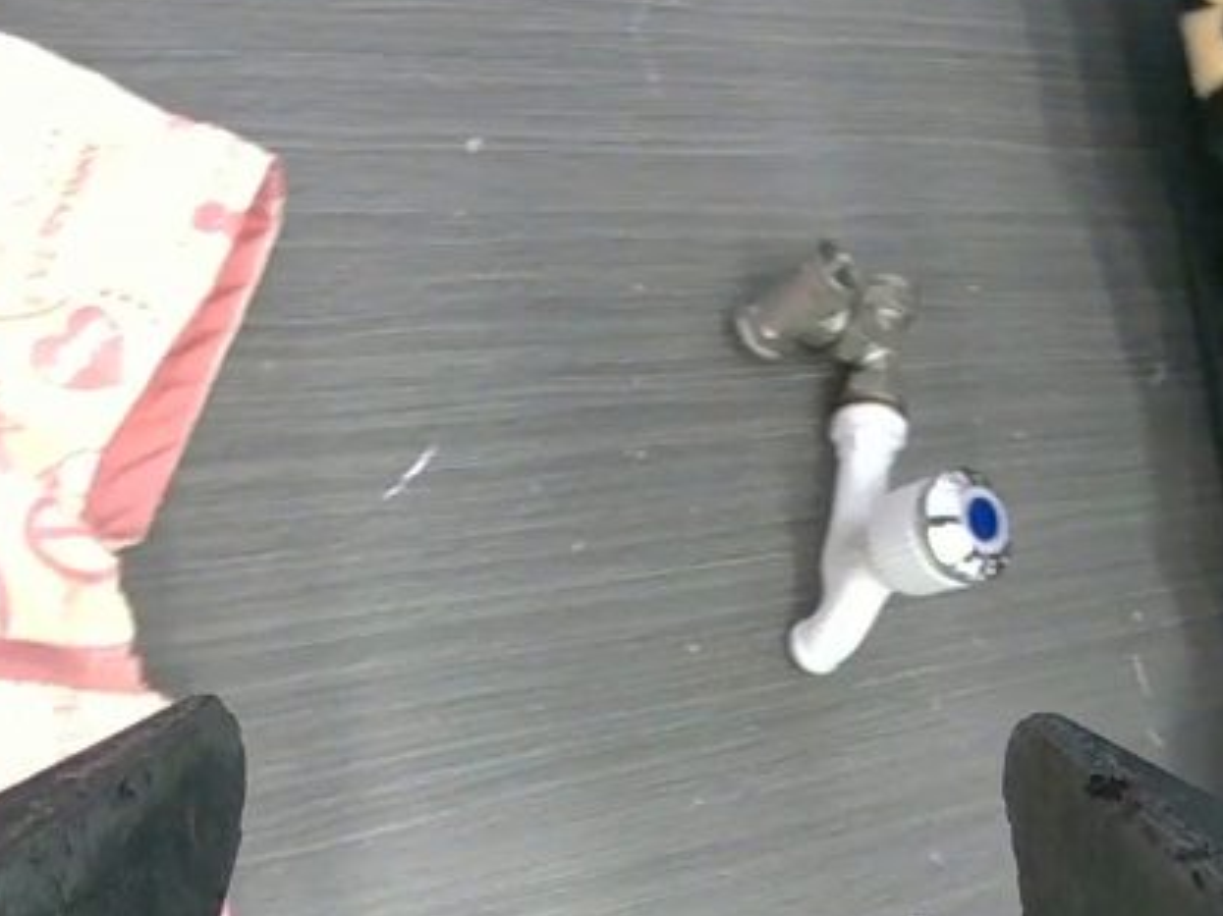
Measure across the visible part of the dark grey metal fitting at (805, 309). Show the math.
Actual span ~ 4.8 cm
Edge pixels: (752, 352), (856, 269)
Apparent span = sqrt((856 - 752)**2 + (352 - 269)**2) = 133 px
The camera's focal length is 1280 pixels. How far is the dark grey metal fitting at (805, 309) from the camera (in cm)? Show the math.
Depth = focal length * actual span / apparent span = 1280 * 4.8 / 133 = 46.2 cm
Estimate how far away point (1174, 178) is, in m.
0.59
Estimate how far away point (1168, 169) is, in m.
0.59
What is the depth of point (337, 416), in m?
0.41
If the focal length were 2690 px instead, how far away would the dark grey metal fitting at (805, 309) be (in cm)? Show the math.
Depth = focal length * actual span / apparent span = 2690 * 4.8 / 133 = 97.1 cm
